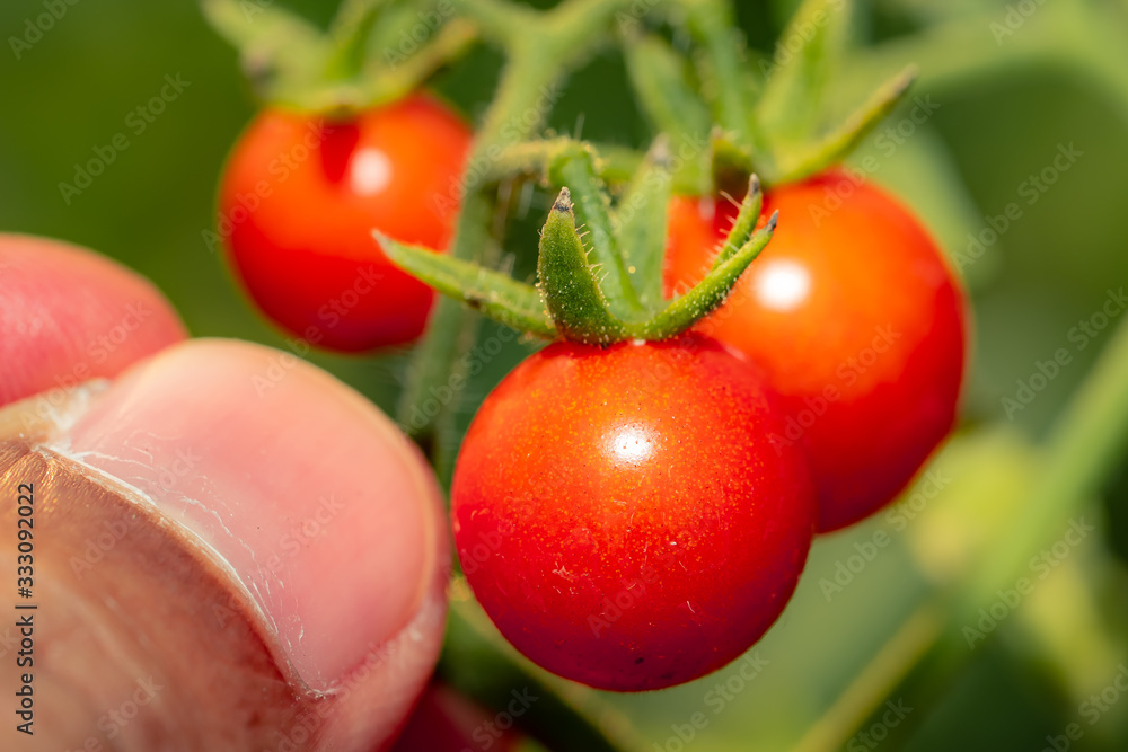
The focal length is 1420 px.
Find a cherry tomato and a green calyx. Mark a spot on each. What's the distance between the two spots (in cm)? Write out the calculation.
Cherry tomato: at (631, 510), depth ≈ 5.8 cm
Green calyx: at (599, 271), depth ≈ 6.3 cm
Offset in the image plane ≈ 1.0 cm
Depth offset = 6.3 − 5.8 = 0.5 cm
Straight-line distance = √(offset in the image plane² + depth offset²) = √(1.0² + 0.5²) = 1.1 cm
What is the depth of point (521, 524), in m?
0.06
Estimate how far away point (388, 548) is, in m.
0.07
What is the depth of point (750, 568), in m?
0.06
